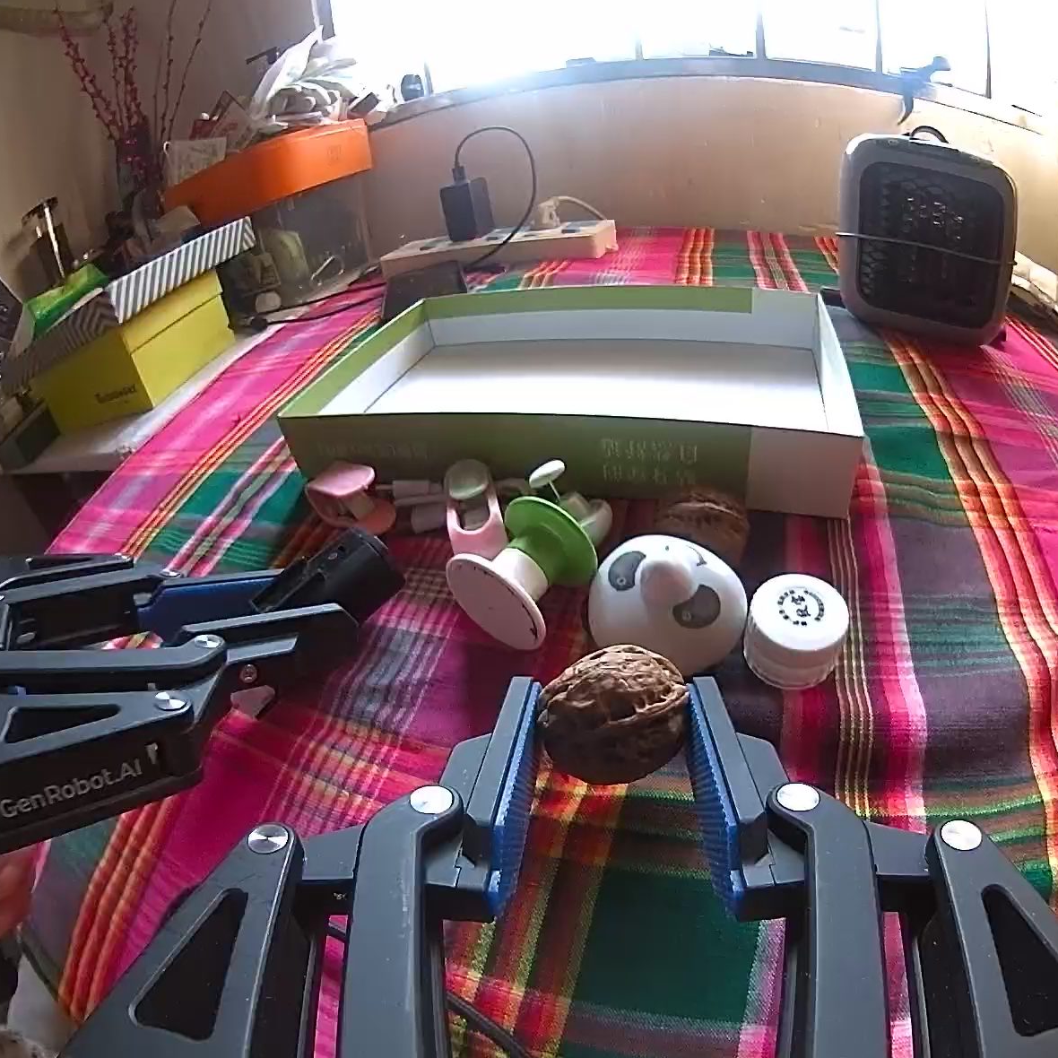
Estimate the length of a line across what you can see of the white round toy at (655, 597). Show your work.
Real size: about 4.3 cm
Edge pixels: (595, 576), (742, 628)
Size in pixels = sqrt((742 - 595)^2 + (628 - 576)^2) = 156 px
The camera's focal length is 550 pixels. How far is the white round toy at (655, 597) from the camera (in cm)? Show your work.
Distance = focal length * real size / size in pixels = 550 * 4.3 / 156 = 15.2 cm
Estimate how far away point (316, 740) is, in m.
0.14
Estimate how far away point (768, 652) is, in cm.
13.4
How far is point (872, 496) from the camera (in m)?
0.19
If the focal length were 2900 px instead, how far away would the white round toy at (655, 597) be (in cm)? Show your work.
Distance = focal length * real size / size in pixels = 2900 * 4.3 / 156 = 79.9 cm
